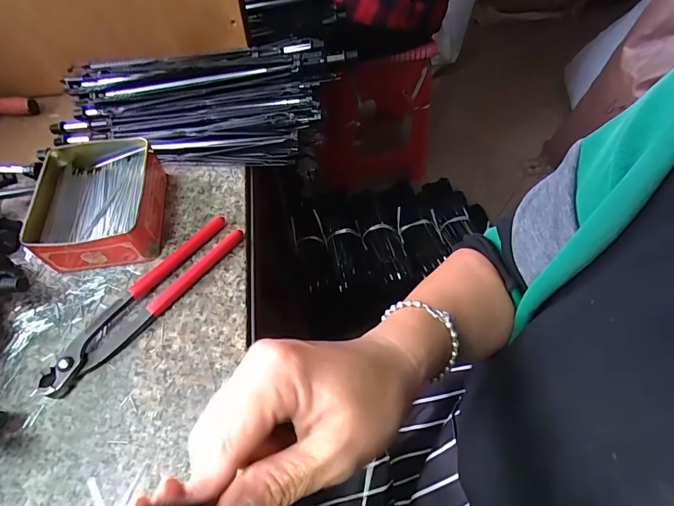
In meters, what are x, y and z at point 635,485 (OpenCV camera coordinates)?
(0.138, 0.107, 0.178)

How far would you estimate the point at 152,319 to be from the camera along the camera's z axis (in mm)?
332

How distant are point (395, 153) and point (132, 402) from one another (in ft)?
4.167

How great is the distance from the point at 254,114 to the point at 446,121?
1.204 m

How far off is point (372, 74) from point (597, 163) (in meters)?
0.860

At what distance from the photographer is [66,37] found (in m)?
0.473

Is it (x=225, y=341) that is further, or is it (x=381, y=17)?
(x=381, y=17)

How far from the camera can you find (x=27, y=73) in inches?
19.44

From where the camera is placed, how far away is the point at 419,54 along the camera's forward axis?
1.005m

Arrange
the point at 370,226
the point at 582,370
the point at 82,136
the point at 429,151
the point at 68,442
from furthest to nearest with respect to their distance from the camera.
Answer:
1. the point at 429,151
2. the point at 370,226
3. the point at 82,136
4. the point at 68,442
5. the point at 582,370

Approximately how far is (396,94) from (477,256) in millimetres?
984

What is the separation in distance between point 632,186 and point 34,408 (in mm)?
433

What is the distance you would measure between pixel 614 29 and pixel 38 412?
6.520 ft

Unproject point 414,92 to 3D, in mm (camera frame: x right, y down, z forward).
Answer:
(239, -494, 1187)

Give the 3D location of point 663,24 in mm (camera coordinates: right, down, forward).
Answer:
(861, -602, 1019)

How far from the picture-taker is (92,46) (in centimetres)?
48.7

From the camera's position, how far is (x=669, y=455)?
0.171 metres

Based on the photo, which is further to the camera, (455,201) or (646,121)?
(455,201)

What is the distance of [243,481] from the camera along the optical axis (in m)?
0.145

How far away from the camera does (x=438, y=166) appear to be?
4.904 ft

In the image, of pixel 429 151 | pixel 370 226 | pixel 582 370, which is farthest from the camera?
pixel 429 151

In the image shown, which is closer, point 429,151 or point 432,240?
point 432,240

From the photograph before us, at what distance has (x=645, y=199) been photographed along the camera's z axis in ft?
0.679
